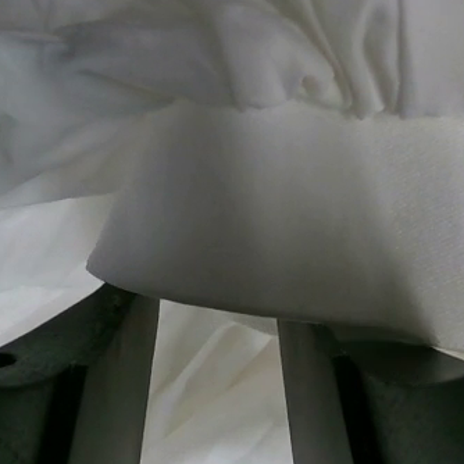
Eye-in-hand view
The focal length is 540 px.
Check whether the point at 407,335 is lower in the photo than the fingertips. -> Yes.
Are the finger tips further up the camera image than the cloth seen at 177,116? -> No.
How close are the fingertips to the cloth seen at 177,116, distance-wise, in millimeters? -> Roughly 50 millimeters.
